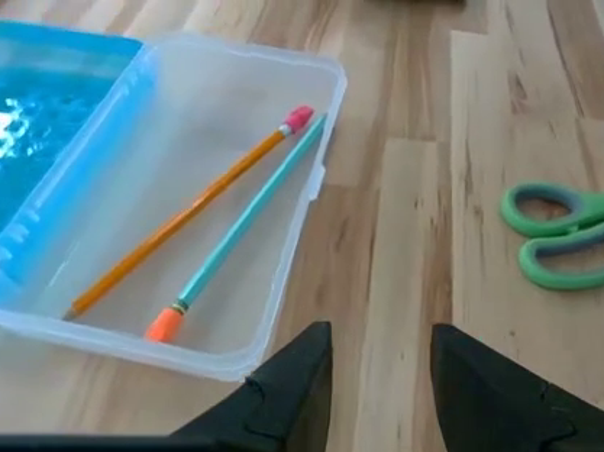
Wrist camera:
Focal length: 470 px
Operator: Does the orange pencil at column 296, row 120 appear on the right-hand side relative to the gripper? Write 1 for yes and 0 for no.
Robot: 0
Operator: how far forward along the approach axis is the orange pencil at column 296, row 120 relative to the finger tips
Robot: Approx. 22.5 cm.
